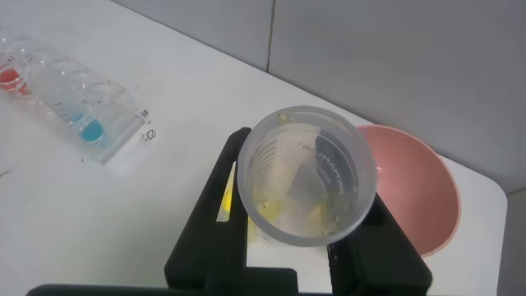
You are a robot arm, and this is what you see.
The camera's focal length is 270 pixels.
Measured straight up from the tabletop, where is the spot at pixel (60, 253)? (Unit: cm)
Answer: 0.0
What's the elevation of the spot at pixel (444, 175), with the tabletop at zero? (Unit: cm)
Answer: 7.0
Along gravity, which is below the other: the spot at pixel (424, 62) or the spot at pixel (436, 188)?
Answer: spot at pixel (436, 188)
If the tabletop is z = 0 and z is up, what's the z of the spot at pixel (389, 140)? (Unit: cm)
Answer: 6.0
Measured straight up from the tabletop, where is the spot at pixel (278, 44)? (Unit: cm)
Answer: 6.4
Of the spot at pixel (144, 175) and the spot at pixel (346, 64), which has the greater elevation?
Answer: spot at pixel (346, 64)
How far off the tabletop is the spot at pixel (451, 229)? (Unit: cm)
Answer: 7.4
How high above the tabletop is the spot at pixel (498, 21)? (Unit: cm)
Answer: 18.5
